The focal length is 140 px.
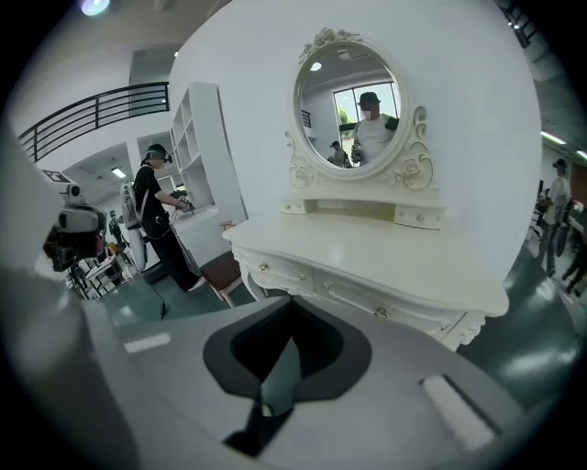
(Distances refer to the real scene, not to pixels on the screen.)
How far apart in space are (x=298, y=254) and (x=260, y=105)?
0.902 m

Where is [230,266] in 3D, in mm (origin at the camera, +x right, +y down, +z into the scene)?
(-480, 259, 962)

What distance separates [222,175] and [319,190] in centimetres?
85.2

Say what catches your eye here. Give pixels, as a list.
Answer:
- railed balcony [100,110]
- white wall [495,138]

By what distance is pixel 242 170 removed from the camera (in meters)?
1.037

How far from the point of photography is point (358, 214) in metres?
0.560

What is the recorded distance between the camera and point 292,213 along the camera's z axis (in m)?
0.694

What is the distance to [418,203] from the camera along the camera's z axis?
1.135ft

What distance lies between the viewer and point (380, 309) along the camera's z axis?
27.1 cm

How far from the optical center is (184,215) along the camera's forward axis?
1.301 metres

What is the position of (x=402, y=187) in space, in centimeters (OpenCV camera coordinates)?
(41.8, -17.3, 44.9)

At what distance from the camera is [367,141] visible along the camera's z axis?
1.554 ft

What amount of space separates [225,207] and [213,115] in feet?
2.575

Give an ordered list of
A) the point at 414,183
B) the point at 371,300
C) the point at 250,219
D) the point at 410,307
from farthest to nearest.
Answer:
the point at 250,219 → the point at 414,183 → the point at 371,300 → the point at 410,307

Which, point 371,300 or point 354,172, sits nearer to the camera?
point 371,300

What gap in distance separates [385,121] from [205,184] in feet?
5.844

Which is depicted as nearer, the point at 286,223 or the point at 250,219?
the point at 286,223

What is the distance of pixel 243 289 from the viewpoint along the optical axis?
1248 millimetres
